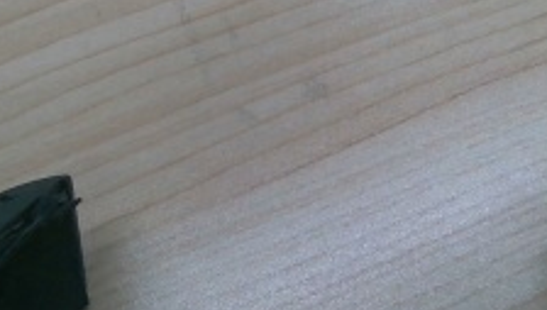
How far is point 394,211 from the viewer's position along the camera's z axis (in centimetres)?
10.2

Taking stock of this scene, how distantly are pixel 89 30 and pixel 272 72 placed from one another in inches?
1.75

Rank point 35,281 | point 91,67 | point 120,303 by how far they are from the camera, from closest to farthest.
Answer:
point 35,281 → point 120,303 → point 91,67

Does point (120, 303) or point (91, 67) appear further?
point (91, 67)

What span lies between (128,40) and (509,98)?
86 mm

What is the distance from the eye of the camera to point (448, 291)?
3.74 inches

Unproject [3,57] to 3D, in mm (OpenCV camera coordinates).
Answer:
(-61, -22, 121)

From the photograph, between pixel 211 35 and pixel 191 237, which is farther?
pixel 211 35

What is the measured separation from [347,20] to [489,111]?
3.8 cm

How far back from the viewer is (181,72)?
4.65 inches

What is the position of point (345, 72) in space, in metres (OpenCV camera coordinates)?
(0.016, -0.018, 0.117)

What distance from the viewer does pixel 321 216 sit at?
102 mm

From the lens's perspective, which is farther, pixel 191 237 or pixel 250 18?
pixel 250 18

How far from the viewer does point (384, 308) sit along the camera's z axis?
0.309ft

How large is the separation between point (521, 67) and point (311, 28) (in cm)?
4.8

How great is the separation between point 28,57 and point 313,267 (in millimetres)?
80

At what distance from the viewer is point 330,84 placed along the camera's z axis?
116 millimetres

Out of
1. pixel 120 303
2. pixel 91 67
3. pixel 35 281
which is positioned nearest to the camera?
pixel 35 281

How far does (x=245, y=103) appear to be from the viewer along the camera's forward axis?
11.4cm

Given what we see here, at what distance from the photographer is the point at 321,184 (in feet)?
0.346

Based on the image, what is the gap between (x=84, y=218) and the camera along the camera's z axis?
0.338 ft

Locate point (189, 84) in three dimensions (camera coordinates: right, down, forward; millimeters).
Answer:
(-18, -16, 117)

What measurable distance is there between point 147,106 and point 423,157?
5.9 centimetres
